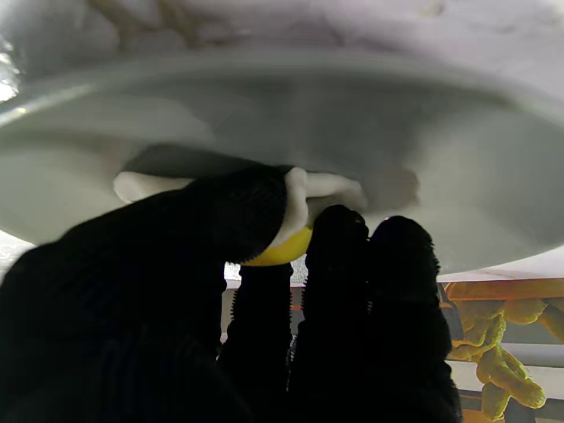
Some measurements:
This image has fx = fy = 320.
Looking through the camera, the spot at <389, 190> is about 0.108 m away.
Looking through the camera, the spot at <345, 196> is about 0.111 m away.
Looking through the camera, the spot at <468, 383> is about 0.307 m away.
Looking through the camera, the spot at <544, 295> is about 0.291 m away.
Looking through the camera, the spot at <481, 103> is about 0.073 m away.
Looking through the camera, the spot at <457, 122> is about 0.078 m away.
